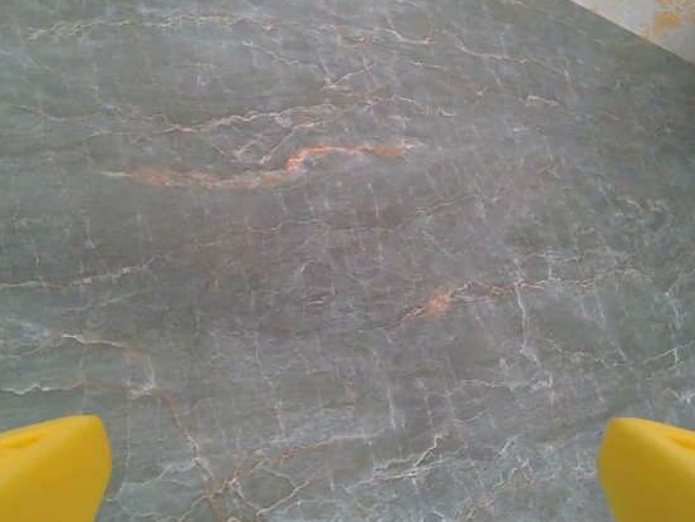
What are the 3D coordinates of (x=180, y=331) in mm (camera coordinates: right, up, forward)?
(-75, -31, 220)

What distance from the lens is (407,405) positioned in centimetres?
25.1

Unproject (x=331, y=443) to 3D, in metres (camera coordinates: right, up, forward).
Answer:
(-0.008, -0.084, 0.229)

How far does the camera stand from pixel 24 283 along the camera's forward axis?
20.2cm

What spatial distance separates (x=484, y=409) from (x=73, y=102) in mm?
263

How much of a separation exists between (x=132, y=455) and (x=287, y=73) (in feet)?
0.730

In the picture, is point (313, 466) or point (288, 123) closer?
point (313, 466)

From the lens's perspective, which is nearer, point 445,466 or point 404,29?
point 445,466

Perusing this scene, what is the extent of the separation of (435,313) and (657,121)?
0.338m

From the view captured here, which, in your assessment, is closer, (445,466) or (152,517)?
(152,517)

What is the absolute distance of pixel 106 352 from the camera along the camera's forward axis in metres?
0.206

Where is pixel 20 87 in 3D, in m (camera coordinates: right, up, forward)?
(-0.154, 0.082, 0.231)

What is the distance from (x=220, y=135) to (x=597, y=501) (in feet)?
0.954

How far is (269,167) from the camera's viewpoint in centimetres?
26.9

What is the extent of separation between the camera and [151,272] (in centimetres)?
22.5

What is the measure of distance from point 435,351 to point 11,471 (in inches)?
8.78

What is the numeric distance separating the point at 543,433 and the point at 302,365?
146 millimetres

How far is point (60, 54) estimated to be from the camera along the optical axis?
245 millimetres

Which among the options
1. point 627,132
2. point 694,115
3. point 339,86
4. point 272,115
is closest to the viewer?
point 272,115

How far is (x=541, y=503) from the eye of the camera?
261 millimetres

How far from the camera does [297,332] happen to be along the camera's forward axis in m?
0.242

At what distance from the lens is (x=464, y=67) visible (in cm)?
36.9

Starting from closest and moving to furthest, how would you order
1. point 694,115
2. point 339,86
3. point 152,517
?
point 152,517
point 339,86
point 694,115
